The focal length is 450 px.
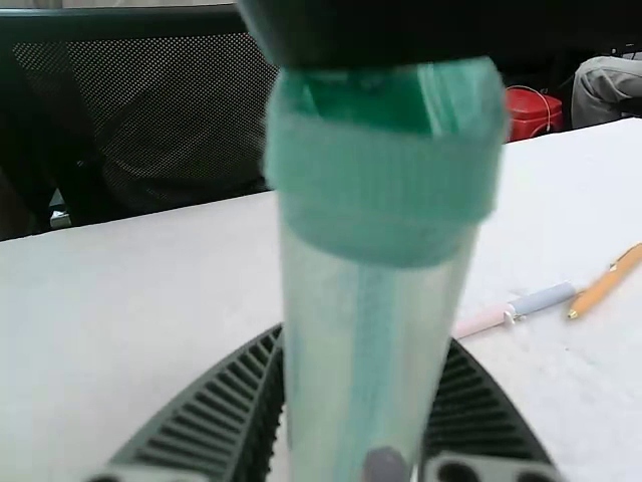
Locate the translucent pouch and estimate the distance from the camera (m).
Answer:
(376, 302), 0.087 m

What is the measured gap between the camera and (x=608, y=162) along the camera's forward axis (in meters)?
0.546

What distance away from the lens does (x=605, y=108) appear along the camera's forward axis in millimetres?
1448

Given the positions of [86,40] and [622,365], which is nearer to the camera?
[622,365]

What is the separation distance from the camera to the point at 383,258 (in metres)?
0.082

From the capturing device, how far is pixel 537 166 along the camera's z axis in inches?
21.29

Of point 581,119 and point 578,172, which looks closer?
point 578,172

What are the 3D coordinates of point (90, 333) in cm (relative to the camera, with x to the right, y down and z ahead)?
(-16.7, 6.6, 32.8)

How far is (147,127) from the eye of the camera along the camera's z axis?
575mm

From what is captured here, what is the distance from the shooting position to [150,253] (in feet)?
1.346

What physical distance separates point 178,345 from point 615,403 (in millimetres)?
280

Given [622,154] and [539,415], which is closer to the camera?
[539,415]

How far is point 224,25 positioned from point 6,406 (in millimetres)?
426

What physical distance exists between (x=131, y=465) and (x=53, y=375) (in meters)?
0.271

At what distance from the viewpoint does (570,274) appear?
37.1 centimetres

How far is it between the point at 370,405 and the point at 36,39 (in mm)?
531

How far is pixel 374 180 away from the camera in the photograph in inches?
3.01

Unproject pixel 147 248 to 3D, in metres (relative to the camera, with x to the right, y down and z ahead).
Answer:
(-0.161, 0.006, 0.418)
